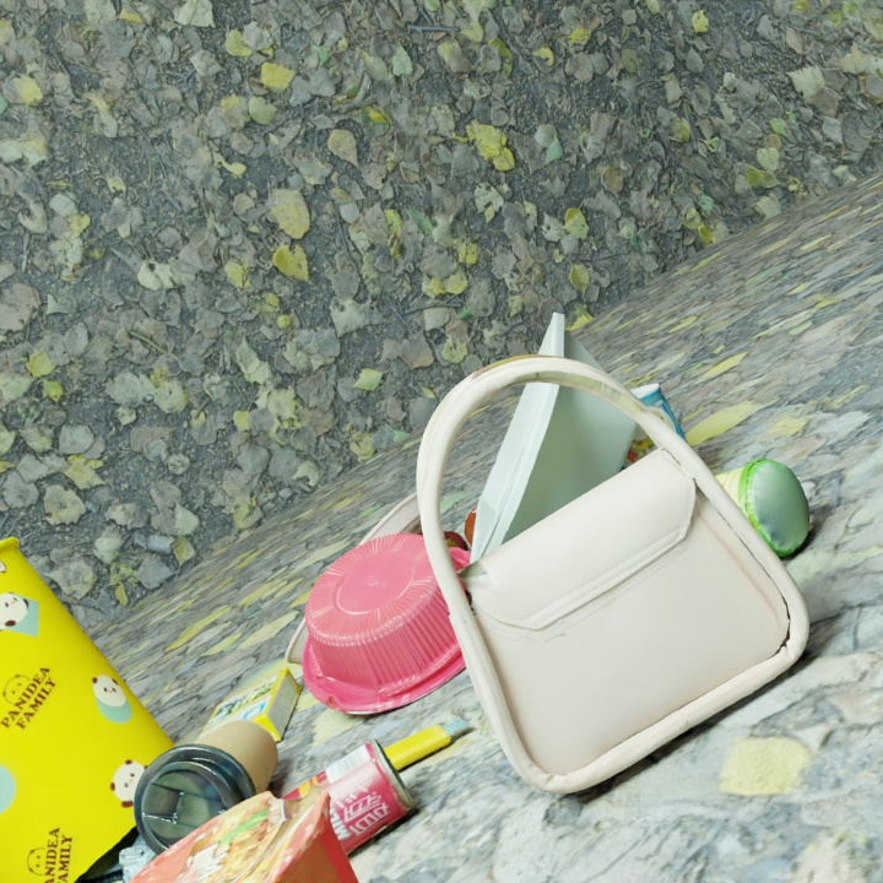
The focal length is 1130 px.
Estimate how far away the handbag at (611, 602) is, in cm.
64.5
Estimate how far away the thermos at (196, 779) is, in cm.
88.0
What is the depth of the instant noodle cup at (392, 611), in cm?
100.5
